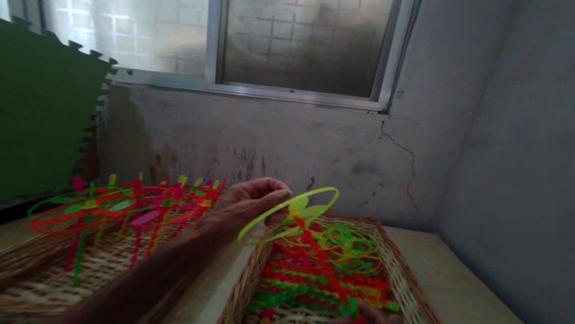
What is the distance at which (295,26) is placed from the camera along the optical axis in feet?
2.198

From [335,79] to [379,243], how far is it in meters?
0.750

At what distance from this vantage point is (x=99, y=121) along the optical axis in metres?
0.777

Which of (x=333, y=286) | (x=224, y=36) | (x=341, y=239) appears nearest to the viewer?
(x=333, y=286)

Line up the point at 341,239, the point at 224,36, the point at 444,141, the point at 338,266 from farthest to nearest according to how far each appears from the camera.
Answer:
1. the point at 224,36
2. the point at 444,141
3. the point at 341,239
4. the point at 338,266

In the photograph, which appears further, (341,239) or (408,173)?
(408,173)

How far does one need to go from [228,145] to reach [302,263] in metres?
0.533

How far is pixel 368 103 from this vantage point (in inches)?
25.86

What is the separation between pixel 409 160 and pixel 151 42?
108.8 cm

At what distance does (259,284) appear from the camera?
0.422 metres

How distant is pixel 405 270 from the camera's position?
1.265 ft

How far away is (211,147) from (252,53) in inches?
19.86

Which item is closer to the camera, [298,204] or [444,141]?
[298,204]

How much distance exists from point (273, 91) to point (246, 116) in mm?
172

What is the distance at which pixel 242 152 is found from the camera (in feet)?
2.417

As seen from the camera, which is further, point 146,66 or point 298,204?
point 146,66

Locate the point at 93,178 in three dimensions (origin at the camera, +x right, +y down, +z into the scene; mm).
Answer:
(-771, 84, 913)

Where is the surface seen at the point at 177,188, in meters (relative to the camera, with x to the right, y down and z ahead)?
(-0.286, 0.089, 0.569)

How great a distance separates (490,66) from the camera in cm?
48.7

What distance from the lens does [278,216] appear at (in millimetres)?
240

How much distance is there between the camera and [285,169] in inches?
28.56

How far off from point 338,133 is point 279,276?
0.530 meters

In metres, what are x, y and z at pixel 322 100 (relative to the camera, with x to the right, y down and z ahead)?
(0.123, -0.288, 0.652)
